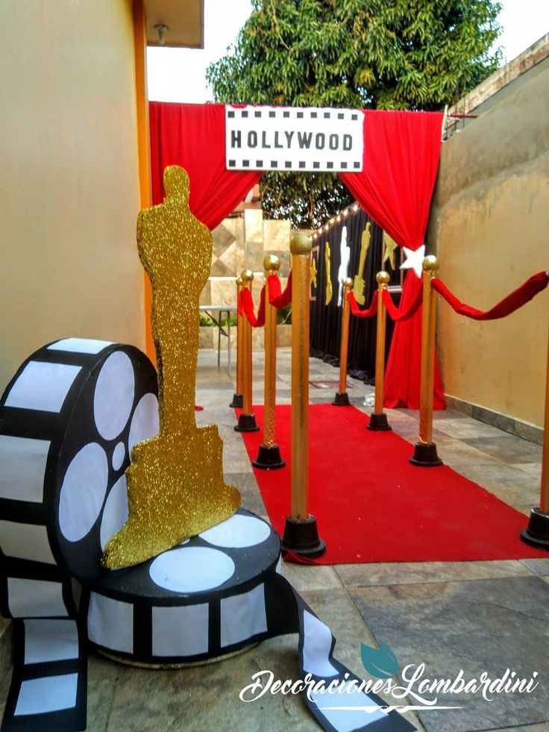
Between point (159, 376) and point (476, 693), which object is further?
point (159, 376)

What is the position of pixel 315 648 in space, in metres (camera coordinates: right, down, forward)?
(0.11, 0.75, 1.52)

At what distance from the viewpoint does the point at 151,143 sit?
550 centimetres

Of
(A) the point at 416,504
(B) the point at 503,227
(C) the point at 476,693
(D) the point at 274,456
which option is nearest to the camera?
(C) the point at 476,693

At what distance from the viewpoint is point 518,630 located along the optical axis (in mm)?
1760

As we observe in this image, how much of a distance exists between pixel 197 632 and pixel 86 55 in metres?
2.67

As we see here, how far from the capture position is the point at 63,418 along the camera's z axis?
1343mm

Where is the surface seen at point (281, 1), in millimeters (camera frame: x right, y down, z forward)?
(157, -8043, 12617)

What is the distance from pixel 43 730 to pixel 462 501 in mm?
2241

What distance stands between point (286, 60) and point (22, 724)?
1357 cm

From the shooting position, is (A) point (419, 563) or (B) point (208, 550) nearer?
(B) point (208, 550)

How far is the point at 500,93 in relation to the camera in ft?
16.5

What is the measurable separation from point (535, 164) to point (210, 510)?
147 inches

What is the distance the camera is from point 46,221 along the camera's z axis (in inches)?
77.0

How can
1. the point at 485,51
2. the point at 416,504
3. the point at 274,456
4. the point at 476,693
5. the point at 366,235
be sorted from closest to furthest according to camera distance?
the point at 476,693 → the point at 416,504 → the point at 274,456 → the point at 366,235 → the point at 485,51

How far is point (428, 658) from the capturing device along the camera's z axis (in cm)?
161

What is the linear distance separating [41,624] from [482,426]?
13.5ft

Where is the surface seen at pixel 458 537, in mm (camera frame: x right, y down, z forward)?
(800, 746, 2484)

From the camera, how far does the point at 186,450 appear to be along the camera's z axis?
6.19 feet

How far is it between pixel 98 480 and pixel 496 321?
405 centimetres

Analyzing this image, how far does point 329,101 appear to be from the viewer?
12.5 meters

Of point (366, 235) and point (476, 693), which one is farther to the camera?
point (366, 235)

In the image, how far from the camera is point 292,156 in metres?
5.60
